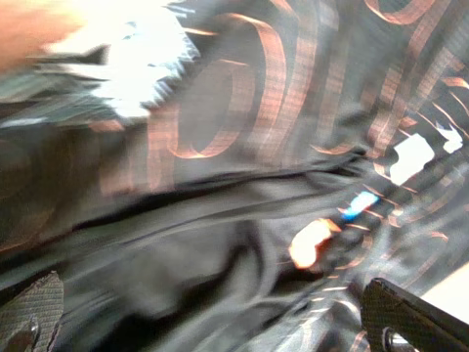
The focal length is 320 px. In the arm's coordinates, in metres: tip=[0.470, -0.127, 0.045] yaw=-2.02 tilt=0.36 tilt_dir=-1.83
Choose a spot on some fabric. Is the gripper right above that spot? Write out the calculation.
Fabric: at (159, 208)
Where the gripper would land: (173, 215)
Gap right in the picture ≈ -0.006 m
Gap up in the picture ≈ 0.004 m
Picture right, in the arm's axes = (cos(yaw), sin(yaw)) = (cos(-2.02), sin(-2.02)) = (-0.434, -0.901)
Picture up, in the arm's axes = (-sin(yaw), cos(yaw)) = (0.901, -0.434)
Move = gap right × picture right + gap up × picture up = -0.006 × (-0.434, -0.901) + 0.004 × (0.901, -0.434) = (0.006, 0.004) m
New position = tip + move = (0.470, -0.127) + (0.006, 0.004) = (0.476, -0.123) m
Length of the move = √(0.006² + 0.004²) = 0.007 m
Lined up (within 0.02 m)? 0.007 < 0.02, so yes
